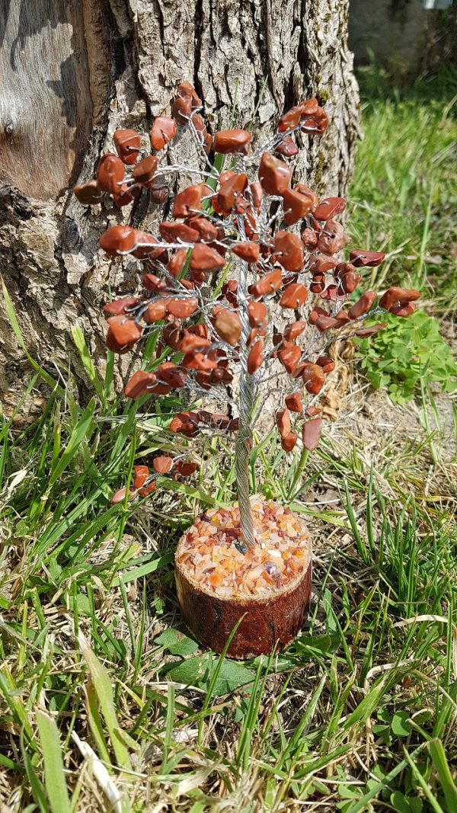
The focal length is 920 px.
Operator: Quick sanity check: the broad green leaf at pixel <205, 671> more than 58 cm out from the camera? Return a boolean.
Robot: False
Operator: How far away from the viewer does the wooden log base sit? Tell me briefly.
Robot: About 44.5 cm.
Operator: how far is it the broad green leaf at pixel <205, 671> to the wooden log base at pixel <244, 579>
Tell me briefly.
Robot: Somewhere around 4.9 cm.
Operator: Camera-to-point at <456, 666> range? Tell me briefly.
Robot: Maybe 42.7 cm.
